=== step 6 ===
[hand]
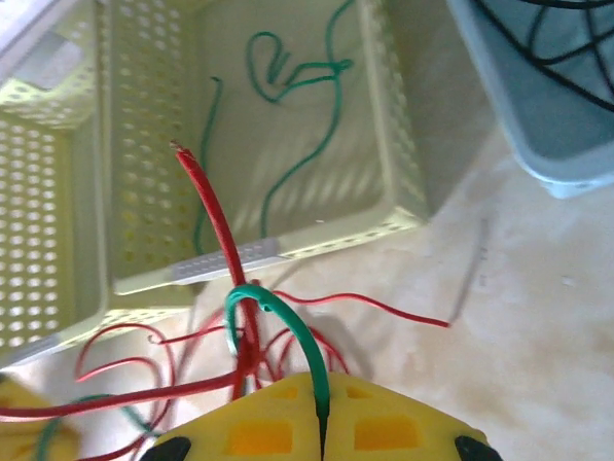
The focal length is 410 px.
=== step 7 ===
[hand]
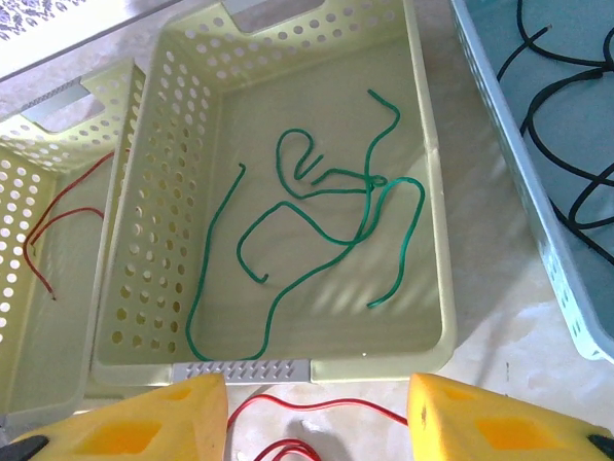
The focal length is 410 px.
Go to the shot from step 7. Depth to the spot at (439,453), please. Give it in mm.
About 72 millimetres.
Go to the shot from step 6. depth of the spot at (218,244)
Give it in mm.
About 333 millimetres.
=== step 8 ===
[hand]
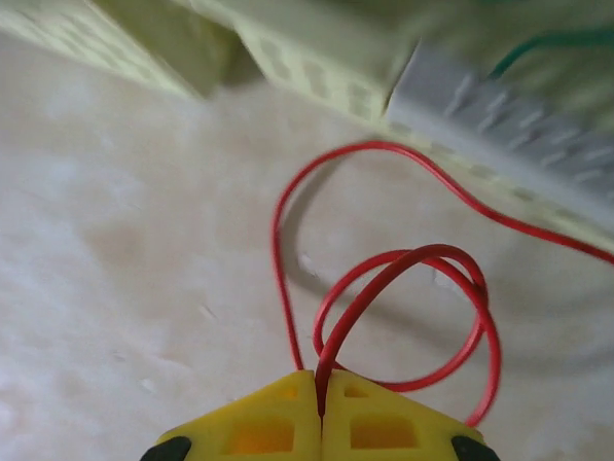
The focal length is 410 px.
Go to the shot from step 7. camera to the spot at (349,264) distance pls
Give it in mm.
About 280 millimetres.
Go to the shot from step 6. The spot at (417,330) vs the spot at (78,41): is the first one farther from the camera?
No.
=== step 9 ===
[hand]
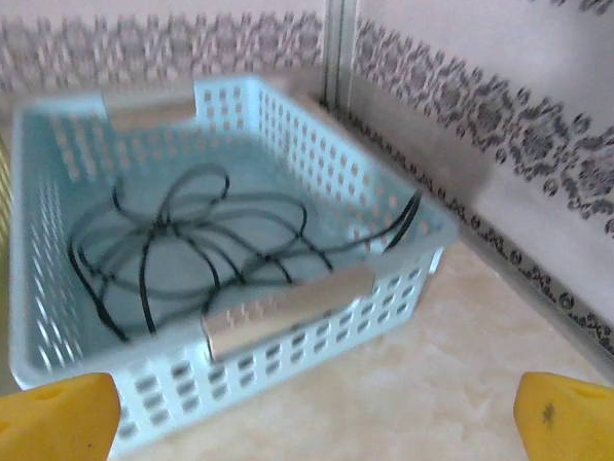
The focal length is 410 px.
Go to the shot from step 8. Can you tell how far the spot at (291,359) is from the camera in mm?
About 154 millimetres.
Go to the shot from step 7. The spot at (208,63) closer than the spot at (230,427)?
No.
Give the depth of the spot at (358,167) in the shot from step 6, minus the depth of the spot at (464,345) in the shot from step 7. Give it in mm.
38 millimetres.
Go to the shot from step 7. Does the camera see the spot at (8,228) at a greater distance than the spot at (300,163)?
Yes.
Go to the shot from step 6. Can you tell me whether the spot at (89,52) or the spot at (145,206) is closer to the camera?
The spot at (145,206).
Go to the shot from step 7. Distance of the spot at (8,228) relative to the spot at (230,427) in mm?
About 316 millimetres.
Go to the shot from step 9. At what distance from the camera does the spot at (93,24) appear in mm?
About 490 millimetres.
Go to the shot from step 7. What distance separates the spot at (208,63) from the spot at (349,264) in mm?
About 234 millimetres.
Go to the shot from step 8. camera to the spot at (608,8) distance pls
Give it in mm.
About 143 millimetres.
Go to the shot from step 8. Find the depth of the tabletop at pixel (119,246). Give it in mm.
About 165 millimetres.
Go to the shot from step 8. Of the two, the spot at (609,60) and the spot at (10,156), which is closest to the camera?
The spot at (609,60).
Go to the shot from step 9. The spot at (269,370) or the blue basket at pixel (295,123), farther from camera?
The blue basket at pixel (295,123).
